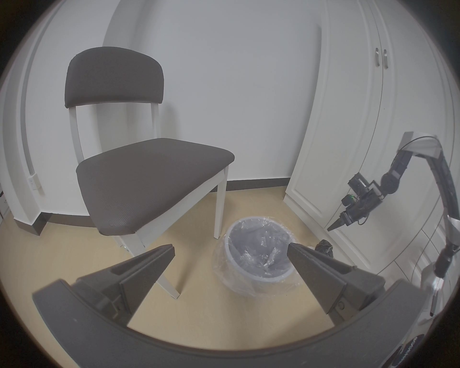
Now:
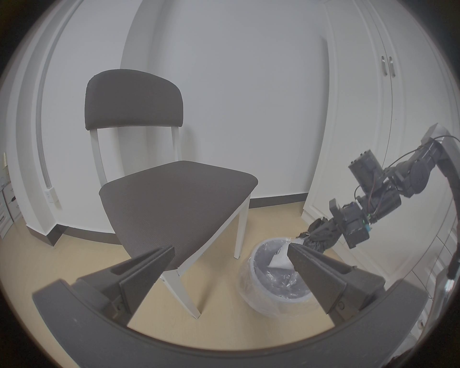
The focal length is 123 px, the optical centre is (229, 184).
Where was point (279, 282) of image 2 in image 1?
[257, 262]
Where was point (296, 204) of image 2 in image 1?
[278, 188]
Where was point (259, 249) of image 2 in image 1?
[235, 227]
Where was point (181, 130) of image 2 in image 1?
[161, 108]
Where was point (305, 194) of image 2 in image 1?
[288, 178]
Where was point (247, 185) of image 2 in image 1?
[222, 160]
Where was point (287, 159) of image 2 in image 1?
[271, 142]
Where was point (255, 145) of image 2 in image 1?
[239, 126]
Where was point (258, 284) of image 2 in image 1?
[232, 261]
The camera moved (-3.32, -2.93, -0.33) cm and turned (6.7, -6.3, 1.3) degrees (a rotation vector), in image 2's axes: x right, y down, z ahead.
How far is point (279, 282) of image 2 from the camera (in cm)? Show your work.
Match in image 1: (257, 262)
Lens distortion: too large to triangulate
Depth ≈ 36.3 cm
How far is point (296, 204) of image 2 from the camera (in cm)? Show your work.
Match in image 1: (278, 188)
Lens distortion: too large to triangulate
Depth ≈ 106.1 cm
